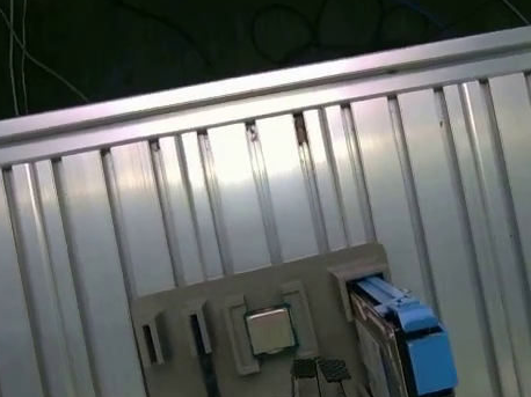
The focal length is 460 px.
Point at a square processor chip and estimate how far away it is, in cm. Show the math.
Pixel: (268, 329)
Endpoints: (266, 310), (276, 354)
Size in the image = √((276 - 266)² + (354 - 310)²) = 45 px
Real size ≈ 3.5 cm
Distance = focal length · real size / size in the image = 460 · 3.5 / 45 = 35.8 cm
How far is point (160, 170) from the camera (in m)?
0.379
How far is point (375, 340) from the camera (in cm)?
27.1
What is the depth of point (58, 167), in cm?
37.4
